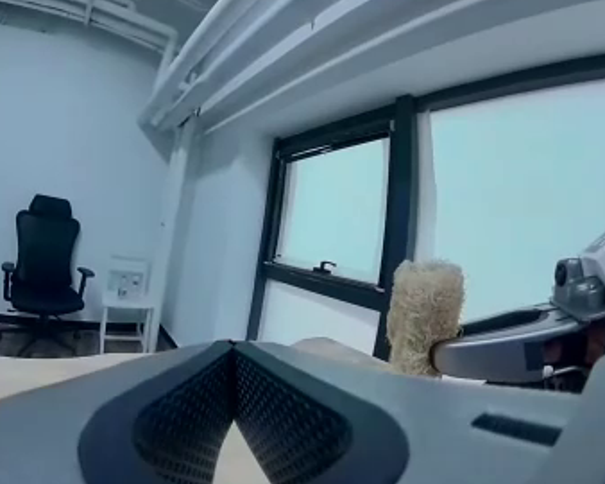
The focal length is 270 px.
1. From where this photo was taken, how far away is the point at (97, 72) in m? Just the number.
1.67
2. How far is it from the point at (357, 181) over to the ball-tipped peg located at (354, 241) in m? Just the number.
not in the image
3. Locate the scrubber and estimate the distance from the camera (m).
(425, 305), 0.20 m
